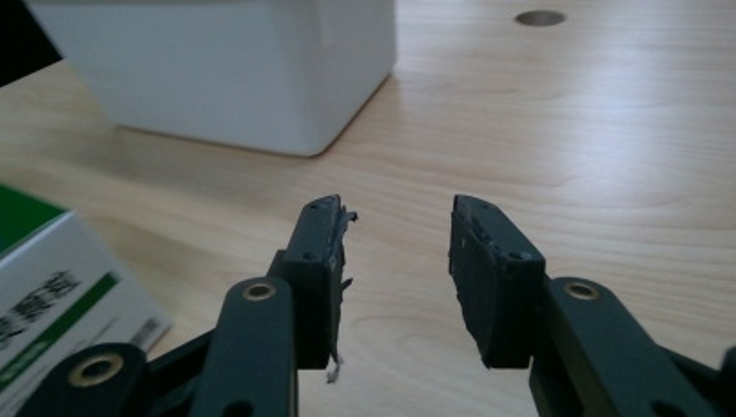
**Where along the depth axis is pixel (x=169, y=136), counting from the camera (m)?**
0.314 metres from the camera.

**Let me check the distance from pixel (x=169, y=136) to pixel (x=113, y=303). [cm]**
~20.1 centimetres

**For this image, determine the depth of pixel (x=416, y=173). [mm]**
Roughly 241 millimetres from the viewpoint.

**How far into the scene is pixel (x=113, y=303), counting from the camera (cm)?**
Approximately 14.8 centimetres.

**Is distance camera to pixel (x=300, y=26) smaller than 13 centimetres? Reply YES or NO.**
NO.

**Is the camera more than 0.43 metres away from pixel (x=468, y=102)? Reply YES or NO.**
NO.

